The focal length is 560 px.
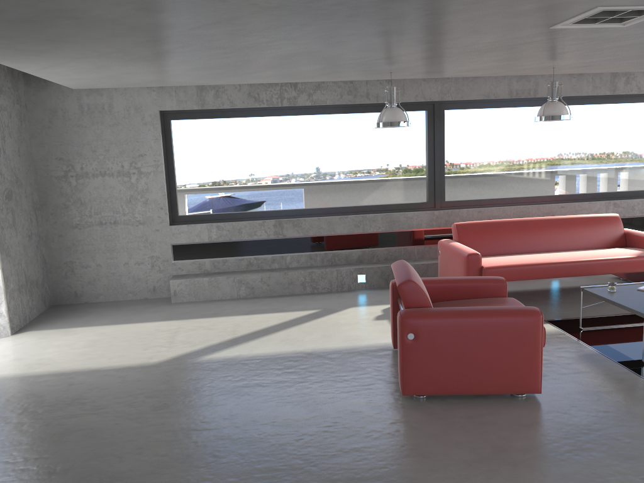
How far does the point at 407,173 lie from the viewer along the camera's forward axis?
7.79 m

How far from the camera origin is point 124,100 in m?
7.08

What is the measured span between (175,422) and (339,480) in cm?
138

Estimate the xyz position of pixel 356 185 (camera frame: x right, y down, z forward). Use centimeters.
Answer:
(48, -77, 774)

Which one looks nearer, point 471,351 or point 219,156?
point 471,351

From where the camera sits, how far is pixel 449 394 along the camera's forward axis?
413cm

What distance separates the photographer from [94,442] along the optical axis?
375 cm

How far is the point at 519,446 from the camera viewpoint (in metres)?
3.47

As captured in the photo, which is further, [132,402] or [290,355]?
[290,355]

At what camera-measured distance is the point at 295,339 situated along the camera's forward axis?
5.61 meters

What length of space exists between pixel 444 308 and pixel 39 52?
11.3ft

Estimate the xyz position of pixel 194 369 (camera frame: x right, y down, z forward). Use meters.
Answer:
(-1.13, 1.14, 4.95)

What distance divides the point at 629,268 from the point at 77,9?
20.0 ft

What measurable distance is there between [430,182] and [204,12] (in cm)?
523

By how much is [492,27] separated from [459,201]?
4.27 m

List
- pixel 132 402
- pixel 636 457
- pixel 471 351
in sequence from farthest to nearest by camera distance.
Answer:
pixel 132 402
pixel 471 351
pixel 636 457

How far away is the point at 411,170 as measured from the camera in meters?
7.79

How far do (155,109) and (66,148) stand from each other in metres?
1.22

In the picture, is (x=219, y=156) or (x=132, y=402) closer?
(x=132, y=402)

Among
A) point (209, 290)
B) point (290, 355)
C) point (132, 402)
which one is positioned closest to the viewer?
point (132, 402)

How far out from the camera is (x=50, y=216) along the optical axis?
7.19 m

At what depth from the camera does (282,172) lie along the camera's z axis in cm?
759

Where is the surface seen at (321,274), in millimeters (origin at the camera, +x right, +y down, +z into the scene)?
(-13, 438, 7393)
